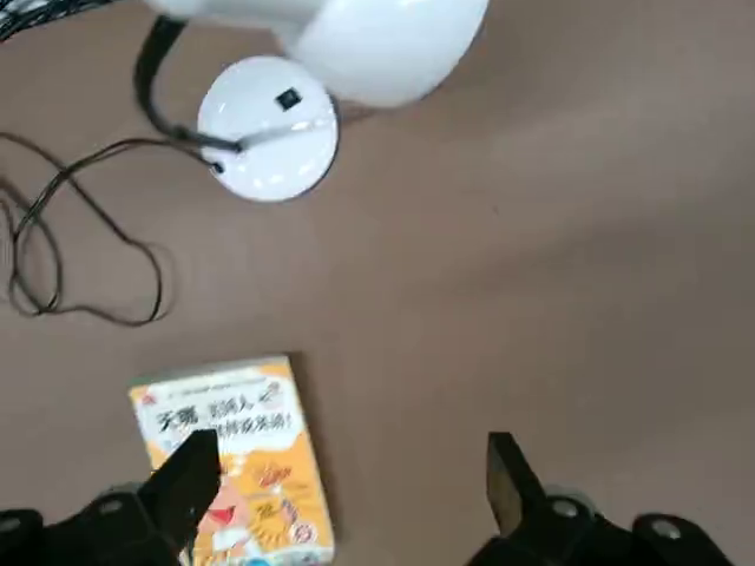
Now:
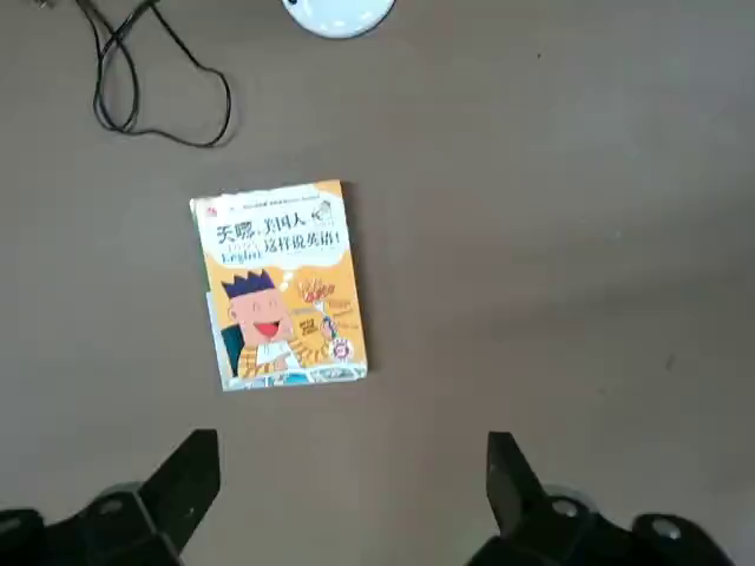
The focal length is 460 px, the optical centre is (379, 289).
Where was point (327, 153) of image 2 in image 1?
[272, 323]
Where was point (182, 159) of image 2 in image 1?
[115, 336]
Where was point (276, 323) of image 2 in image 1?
[231, 509]
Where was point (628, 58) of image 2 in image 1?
[592, 206]
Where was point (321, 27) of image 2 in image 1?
[252, 194]
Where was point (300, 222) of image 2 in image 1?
[247, 405]
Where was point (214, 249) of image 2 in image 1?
[155, 437]
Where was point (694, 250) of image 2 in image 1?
[678, 400]
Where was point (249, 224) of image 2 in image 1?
[192, 409]
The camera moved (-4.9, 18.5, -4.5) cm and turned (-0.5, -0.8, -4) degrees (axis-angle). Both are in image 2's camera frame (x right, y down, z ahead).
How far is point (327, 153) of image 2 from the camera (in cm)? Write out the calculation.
Match in image 1: (272, 323)
Lens distortion: small
With the camera's turn undone = (272, 323) rotated by (0.5, 0.8, 4) degrees = (277, 312)
Disparity in y = 312 - 153 = 159 px
Pixels from centre = 312 - 289 = 23 px
Depth = (focal length * move down - pixels from centre * move ahead) / disparity = (460 * 18.5 - 23 * (-4.5)) / 159 = (8510 - (-103.5)) / 159 = 8613.5 / 159 = 54.2 cm
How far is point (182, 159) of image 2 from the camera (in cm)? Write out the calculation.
Match in image 1: (115, 336)
Lens distortion: small
With the camera's turn undone = (115, 336) rotated by (0.5, 0.8, 4) degrees = (121, 313)
Disparity in y = 313 - 159 = 154 px
Pixels from centre = 313 - 289 = 24 px
Depth = (focal length * move down - pixels from centre * move ahead) / disparity = (460 * 18.5 - 24 * (-4.5)) / 154 = (8510 - (-108)) / 154 = 8618 / 154 = 56.0 cm
